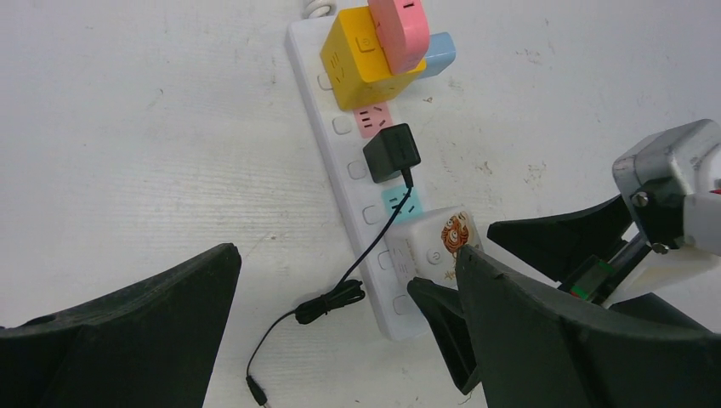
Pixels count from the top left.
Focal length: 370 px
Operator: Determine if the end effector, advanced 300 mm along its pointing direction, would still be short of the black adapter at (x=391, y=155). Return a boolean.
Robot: False
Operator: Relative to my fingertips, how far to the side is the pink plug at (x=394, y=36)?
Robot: I'd say 27 mm to the right.
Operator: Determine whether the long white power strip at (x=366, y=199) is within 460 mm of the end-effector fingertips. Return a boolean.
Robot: True
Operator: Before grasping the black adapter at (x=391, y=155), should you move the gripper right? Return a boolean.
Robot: True
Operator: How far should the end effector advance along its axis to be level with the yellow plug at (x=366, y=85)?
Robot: Estimated 169 mm.
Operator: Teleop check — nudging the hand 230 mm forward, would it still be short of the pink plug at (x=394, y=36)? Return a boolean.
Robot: False
